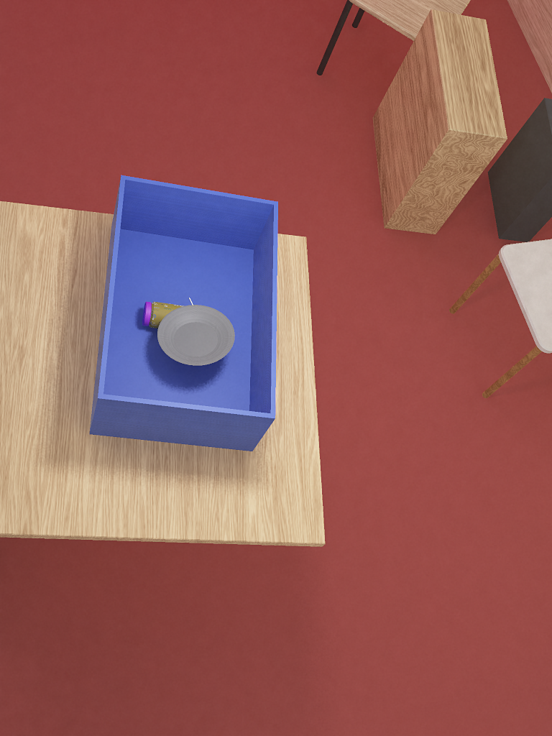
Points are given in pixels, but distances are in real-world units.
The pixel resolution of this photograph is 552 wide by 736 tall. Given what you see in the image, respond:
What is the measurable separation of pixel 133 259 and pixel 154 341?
9.51 inches

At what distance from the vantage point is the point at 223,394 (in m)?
2.34

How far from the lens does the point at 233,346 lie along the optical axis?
7.884ft

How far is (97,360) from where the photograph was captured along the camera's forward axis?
2279mm

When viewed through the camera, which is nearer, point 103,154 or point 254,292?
point 254,292

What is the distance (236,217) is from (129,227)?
29.3 centimetres

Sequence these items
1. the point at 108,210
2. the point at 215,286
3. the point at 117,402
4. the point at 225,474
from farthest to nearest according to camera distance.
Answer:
the point at 108,210
the point at 215,286
the point at 225,474
the point at 117,402

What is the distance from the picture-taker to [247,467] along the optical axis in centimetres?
227.4

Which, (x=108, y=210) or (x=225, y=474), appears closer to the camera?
(x=225, y=474)

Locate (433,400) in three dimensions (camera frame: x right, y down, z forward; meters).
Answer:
(0.609, 0.126, 3.574)

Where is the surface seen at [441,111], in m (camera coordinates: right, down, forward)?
(0.605, -0.936, 3.380)

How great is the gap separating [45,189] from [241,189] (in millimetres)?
777

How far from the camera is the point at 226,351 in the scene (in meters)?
2.26

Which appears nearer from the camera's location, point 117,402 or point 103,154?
point 117,402

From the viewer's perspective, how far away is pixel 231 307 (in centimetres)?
245.2

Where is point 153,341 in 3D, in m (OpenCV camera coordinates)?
(-0.311, -0.068, 2.349)

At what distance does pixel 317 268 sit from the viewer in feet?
12.12

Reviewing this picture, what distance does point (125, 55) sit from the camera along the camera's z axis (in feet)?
12.79

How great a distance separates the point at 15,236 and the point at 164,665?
1.41 m

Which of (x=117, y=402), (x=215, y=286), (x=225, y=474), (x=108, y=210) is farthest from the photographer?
(x=108, y=210)

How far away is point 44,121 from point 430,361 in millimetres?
1796

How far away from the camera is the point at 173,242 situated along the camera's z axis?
2489mm

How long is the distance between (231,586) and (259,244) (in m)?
1.21
